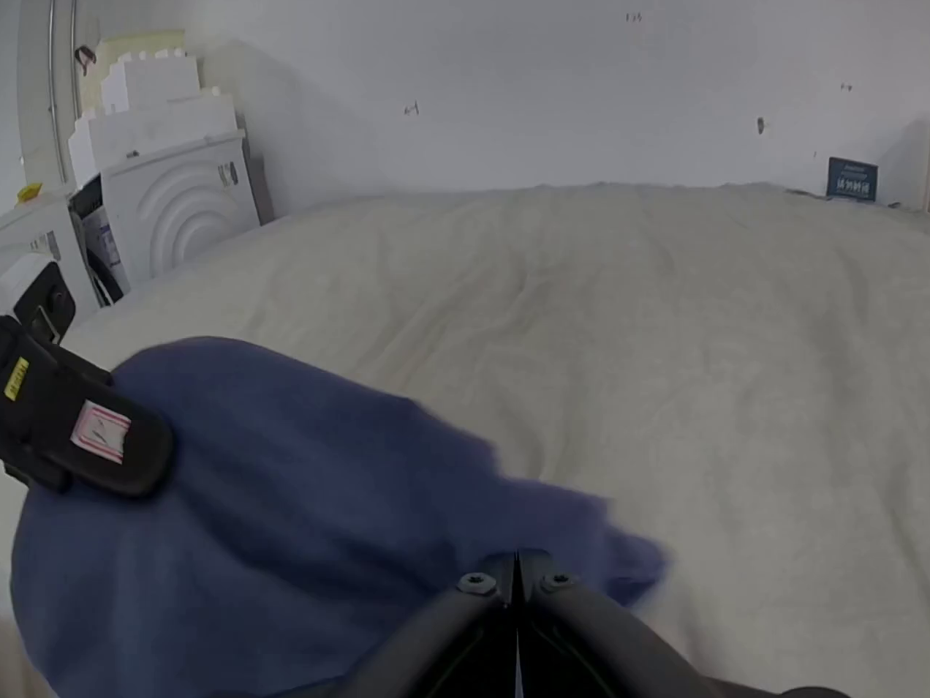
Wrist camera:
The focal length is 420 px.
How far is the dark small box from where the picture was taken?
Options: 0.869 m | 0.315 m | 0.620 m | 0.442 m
0.869 m
